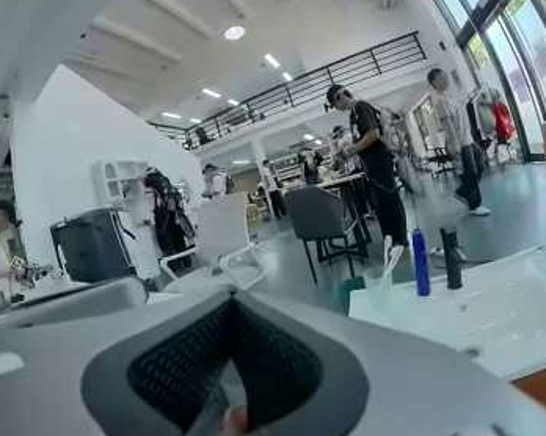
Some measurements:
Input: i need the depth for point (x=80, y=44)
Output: That's 3.75 metres.
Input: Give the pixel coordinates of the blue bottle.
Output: (x=419, y=264)
